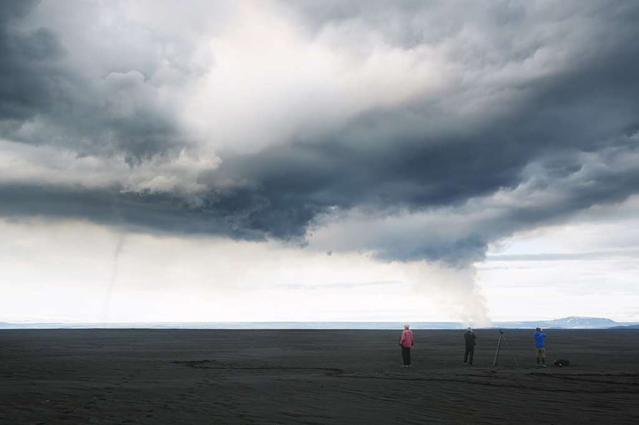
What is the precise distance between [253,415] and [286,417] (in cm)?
97

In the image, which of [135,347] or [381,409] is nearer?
[381,409]

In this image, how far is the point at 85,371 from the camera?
27.6 m

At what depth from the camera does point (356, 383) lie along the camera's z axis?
22.2m

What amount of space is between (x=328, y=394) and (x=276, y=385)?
355 cm

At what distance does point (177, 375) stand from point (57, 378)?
5481 millimetres

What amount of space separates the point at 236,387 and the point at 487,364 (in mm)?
19349

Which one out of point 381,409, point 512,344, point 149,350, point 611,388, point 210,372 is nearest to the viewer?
point 381,409

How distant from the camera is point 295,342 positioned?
72.9 meters

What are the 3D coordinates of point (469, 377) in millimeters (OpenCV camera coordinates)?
(7249, 7972, 24375)

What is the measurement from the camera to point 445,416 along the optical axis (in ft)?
45.8

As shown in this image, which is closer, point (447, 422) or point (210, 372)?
point (447, 422)

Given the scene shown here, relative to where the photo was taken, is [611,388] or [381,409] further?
[611,388]

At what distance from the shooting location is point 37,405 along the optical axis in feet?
49.6

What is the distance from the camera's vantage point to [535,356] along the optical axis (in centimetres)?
4250

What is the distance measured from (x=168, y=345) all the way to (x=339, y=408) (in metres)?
49.7

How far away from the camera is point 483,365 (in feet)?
105

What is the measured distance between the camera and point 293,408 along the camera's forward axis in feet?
50.4

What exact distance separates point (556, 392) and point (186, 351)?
37043 millimetres

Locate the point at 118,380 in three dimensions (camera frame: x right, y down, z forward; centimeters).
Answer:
(-914, 764, 2292)

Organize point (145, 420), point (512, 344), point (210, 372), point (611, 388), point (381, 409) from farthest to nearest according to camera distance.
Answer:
point (512, 344) → point (210, 372) → point (611, 388) → point (381, 409) → point (145, 420)

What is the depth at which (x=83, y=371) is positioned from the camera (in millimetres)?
27203

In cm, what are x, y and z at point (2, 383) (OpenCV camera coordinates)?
(-1319, 713, 2102)
